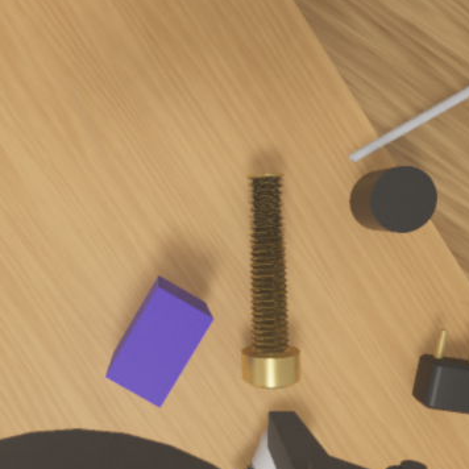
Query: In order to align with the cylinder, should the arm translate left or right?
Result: Right
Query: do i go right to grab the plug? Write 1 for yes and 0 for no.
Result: 1
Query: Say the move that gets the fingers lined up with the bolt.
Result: Right: 62 millimeters, up: 5 millimeters
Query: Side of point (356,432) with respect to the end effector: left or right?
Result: Right
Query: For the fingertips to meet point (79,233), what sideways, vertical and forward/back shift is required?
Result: Left: 38 millimeters, up: 34 millimeters, forward: 176 millimeters
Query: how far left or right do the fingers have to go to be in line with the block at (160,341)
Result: Right: 6 millimeters
